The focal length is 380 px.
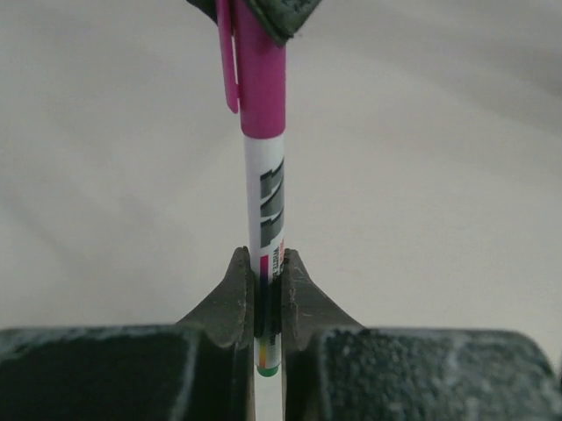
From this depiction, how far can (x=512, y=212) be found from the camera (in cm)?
26.5

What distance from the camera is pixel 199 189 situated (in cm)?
29.0

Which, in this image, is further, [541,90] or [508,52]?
[508,52]

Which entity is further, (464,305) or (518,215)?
(518,215)

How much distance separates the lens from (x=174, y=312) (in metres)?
0.25

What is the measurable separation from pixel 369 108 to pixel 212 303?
266 millimetres

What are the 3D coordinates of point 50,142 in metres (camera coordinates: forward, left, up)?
(0.323, 0.201, 0.059)

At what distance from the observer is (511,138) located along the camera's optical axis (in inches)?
11.57

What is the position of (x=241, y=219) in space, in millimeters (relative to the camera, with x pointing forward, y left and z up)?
(276, 29, -7)

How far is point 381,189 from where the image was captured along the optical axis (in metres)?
0.28

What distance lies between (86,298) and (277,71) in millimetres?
237

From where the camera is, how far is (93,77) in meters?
0.36

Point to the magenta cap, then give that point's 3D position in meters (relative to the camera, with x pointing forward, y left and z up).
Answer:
[262,88], at (0.081, 0.004, 0.026)

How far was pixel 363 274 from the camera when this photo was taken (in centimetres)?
25.1

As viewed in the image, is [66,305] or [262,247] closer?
[262,247]

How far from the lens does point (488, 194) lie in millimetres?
273

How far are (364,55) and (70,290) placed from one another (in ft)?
1.02

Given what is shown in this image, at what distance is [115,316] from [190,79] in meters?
0.22

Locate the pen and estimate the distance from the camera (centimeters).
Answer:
(265, 202), 10.0 centimeters
